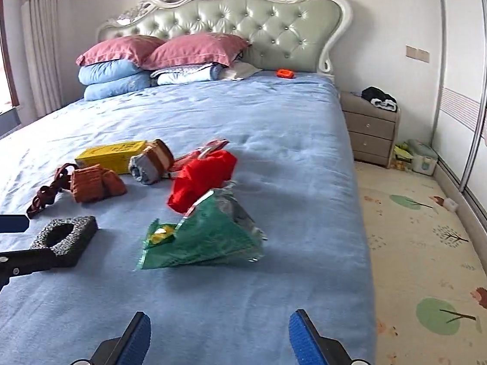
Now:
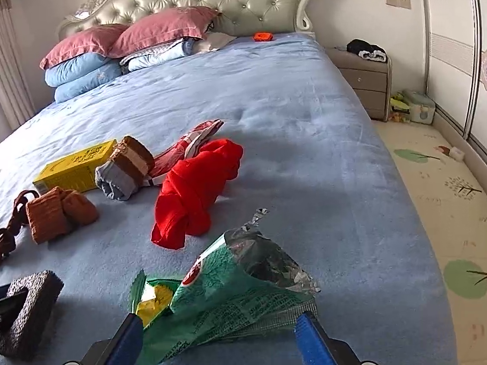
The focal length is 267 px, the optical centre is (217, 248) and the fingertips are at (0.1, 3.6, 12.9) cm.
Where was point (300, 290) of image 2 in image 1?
[253, 237]
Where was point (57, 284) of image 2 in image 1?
[95, 226]
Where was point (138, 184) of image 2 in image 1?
[160, 175]
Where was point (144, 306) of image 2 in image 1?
[156, 235]
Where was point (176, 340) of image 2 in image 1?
[172, 256]
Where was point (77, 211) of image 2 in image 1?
[112, 184]
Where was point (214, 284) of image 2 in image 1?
[203, 217]
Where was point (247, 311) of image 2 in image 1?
[221, 245]
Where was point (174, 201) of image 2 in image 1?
[186, 183]
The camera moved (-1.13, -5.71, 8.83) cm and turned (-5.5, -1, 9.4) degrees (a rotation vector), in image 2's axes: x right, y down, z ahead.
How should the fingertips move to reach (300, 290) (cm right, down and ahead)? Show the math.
Same point in image 1: (253, 237)
Lens distortion: small
Corrected for the turn = (253, 237) rotated by (5.5, 1, -9.4) degrees = (254, 205)
Parallax in y = 205 − 290 = -85 px
Pixels from centre = 205 − 248 = -43 px
Depth = (focal length × move down − pixels from centre × move ahead) ÷ parallax = (267 × (-5.71) − (-43) × 8.83) ÷ (-85) = (-1524.57 − (-379.69)) ÷ (-85) = -1144.88 ÷ (-85) = 13.5 cm
Right of the camera ≈ 4.3 cm
Down from the camera ≈ 2.2 cm
From the fingertips = (right, down, depth) − fingertips = (4.3, 2.2, 13.5) − (0.1, 3.6, 12.9) = (4.2, -1.4, 0.6) cm
If I closed now, would that point be between the fingertips? maybe
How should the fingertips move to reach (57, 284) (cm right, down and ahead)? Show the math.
Same point in image 1: (95, 226)
Lens distortion: too large to triangulate
Estimated depth ≈ 16.9 cm
Right of the camera ≈ -11.7 cm
Down from the camera ≈ 2.7 cm
From the fingertips = (right, down, depth) − fingertips = (-11.7, 2.7, 16.9) − (0.1, 3.6, 12.9) = (-11.8, -0.9, 4.0) cm
If I closed now, would that point be between the fingertips? no
